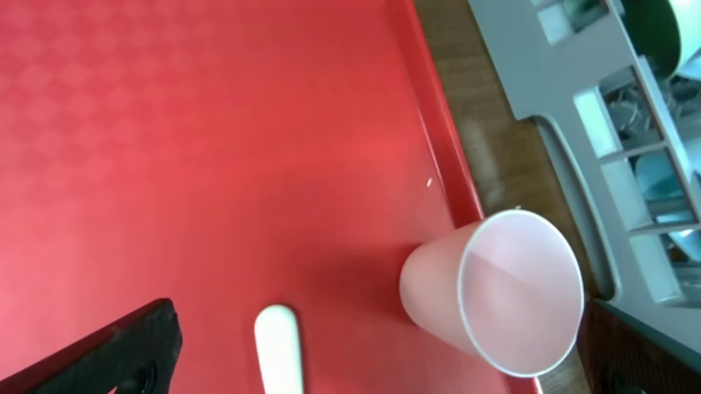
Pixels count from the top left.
**Question:** how far sideways is the red tray at (222, 168) from the tool tip
Use mm. Return JSON. Use signs: + is right.
**Answer:** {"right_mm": -91}

**Question:** What's the distance from my viewpoint to the red tray at (222, 168), in mm? Return JSON.
**Answer:** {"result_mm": 236}

